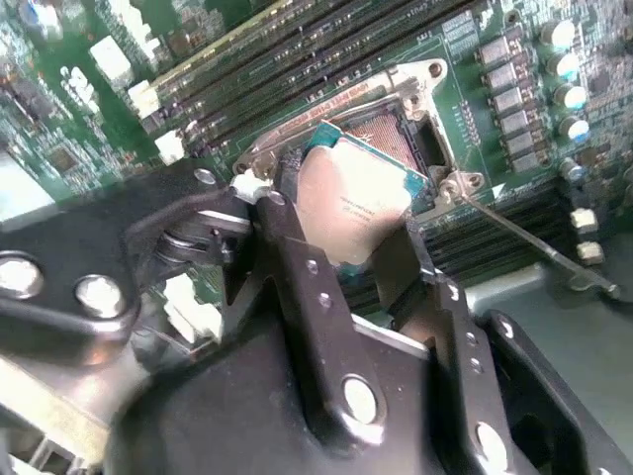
Q: 90 millimetres: is the spot at (61, 172) farther than that from the camera?
A: yes
Q: Depth order question: does the spot at (249, 81) come after the spot at (531, 351) going away from the camera?
A: yes
Q: Which one is deeper in the image, the spot at (554, 176) or the spot at (442, 47)?
A: the spot at (554, 176)
Q: Give me the direct distance from the spot at (442, 47) to the spot at (249, 81). Roughly is fine. Spell it out.
A: seventy-eight millimetres
Q: how far away is the spot at (394, 360) from the camera in this shot
Roughly is fine. Spell it out.
A: eighty-four millimetres
Q: Is the spot at (449, 126) less than 120 millimetres away from where the picture was taken?
A: no
